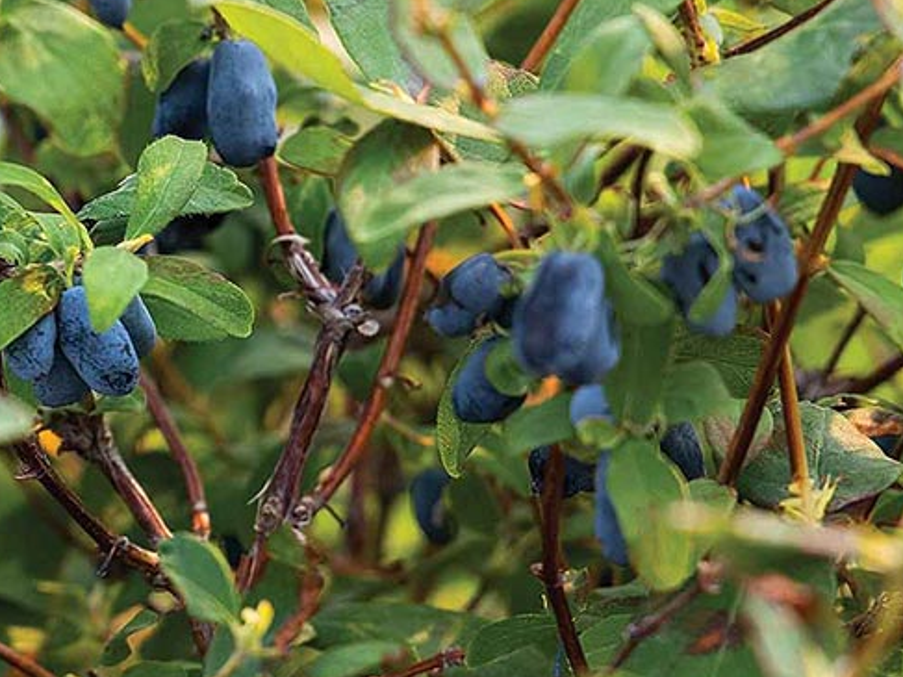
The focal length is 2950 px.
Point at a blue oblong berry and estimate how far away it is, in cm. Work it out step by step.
Location: (241, 102)
Opposite edges: (236, 41), (247, 166)
Size in the image = √((247 - 236)² + (166 - 41)²) = 125 px
Real size ≈ 1.8 cm
Depth = focal length · real size / size in the image = 2950 · 1.8 / 125 = 42.5 cm
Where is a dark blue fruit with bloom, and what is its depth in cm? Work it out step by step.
Location: (568, 319)
Opposite edges: (564, 251), (572, 383)
Size in the image = √((572 - 564)² + (383 - 251)²) = 132 px
Real size ≈ 1.5 cm
Depth = focal length · real size / size in the image = 2950 · 1.5 / 132 = 33.5 cm
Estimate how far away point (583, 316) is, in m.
0.346
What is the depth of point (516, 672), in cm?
43.1
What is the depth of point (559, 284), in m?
0.347
